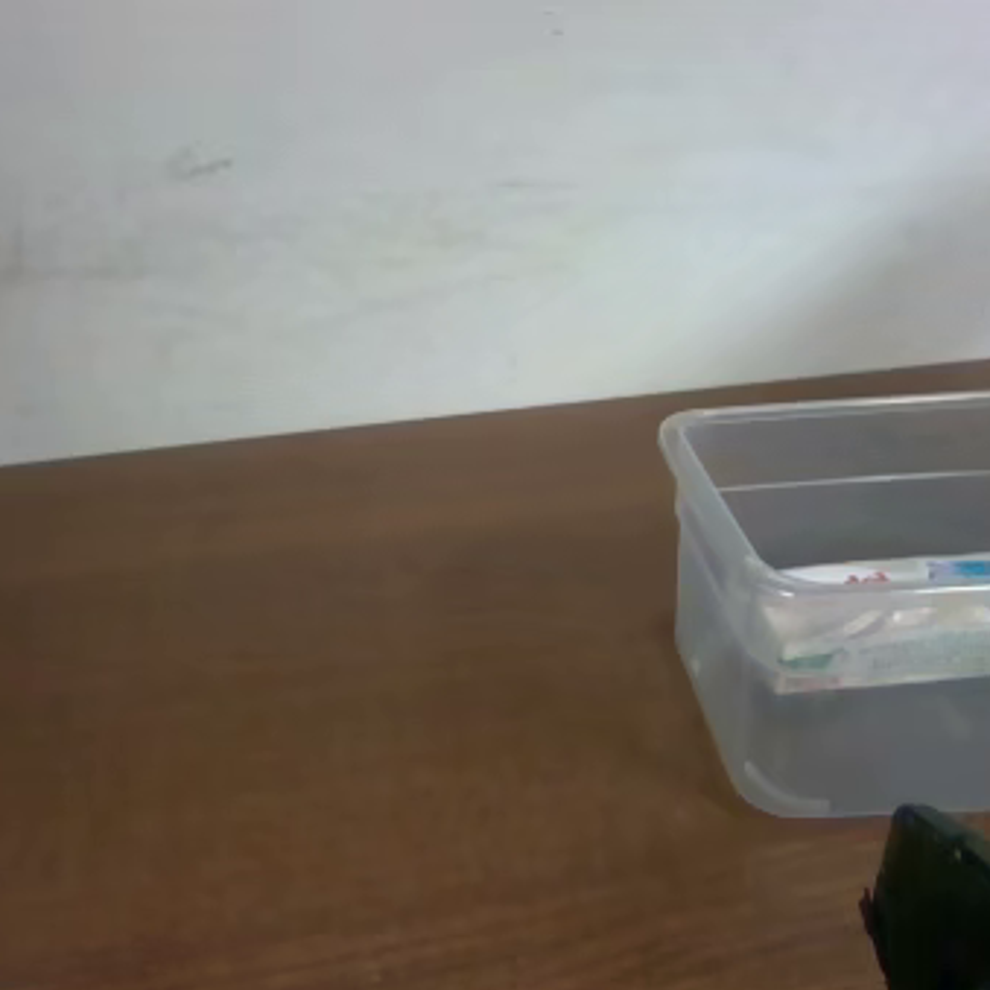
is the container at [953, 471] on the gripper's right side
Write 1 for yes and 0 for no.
1
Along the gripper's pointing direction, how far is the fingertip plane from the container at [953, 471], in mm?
Roughly 282 mm ahead of the tips.
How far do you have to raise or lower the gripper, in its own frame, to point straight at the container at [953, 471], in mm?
It's 75 mm down.
